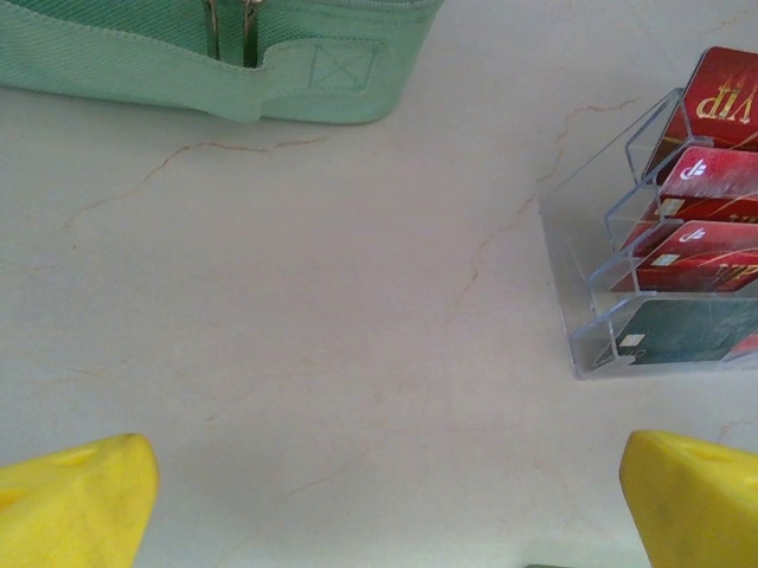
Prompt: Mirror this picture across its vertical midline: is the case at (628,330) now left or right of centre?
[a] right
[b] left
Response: b

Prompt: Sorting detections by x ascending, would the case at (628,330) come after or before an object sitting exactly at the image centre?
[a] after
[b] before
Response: a

